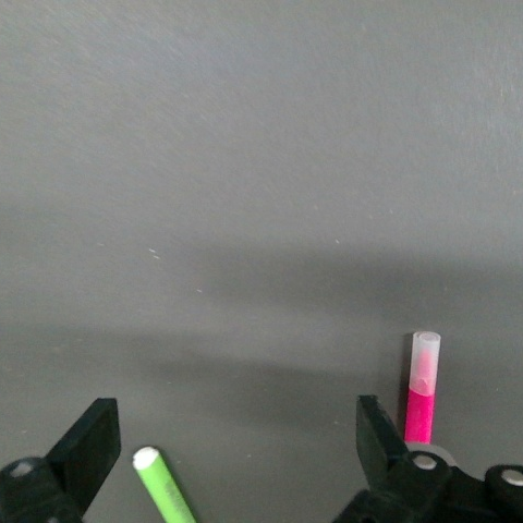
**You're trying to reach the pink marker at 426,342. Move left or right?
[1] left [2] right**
2

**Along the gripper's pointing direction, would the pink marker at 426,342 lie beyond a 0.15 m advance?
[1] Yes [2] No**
2

